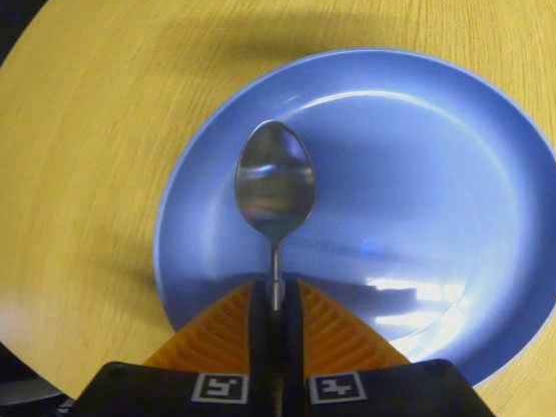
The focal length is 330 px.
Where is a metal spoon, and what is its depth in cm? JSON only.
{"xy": [274, 181], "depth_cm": 15.6}
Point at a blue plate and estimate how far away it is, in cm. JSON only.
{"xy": [435, 237], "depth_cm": 14.5}
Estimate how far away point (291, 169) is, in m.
0.16
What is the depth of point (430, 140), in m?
0.16
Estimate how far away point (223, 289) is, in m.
0.15
